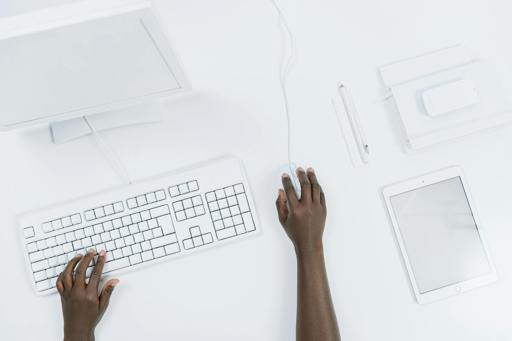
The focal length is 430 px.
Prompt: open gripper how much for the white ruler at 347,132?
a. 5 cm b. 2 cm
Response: b

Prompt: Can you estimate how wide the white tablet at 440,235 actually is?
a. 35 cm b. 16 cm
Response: b

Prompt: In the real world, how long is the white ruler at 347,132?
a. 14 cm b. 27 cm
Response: a

